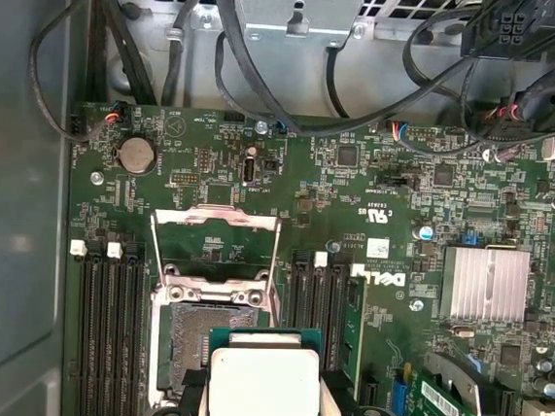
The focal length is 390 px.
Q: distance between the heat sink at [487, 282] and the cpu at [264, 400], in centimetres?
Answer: 16.2
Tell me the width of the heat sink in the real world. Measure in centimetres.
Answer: 4.7
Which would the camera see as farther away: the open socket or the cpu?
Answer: open socket
